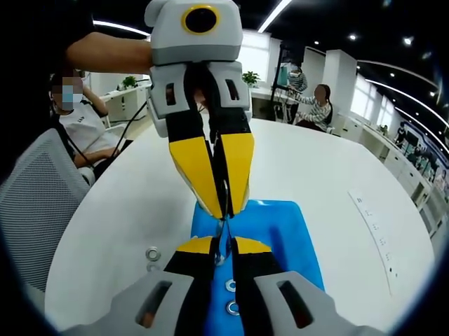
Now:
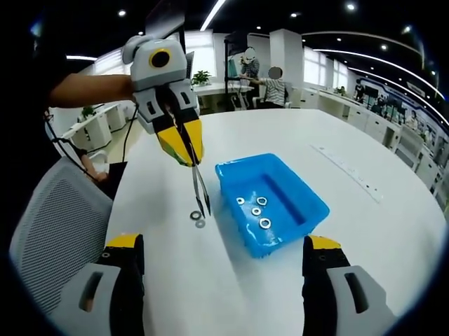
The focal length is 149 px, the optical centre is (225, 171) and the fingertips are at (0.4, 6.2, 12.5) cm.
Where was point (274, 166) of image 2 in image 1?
[292, 223]
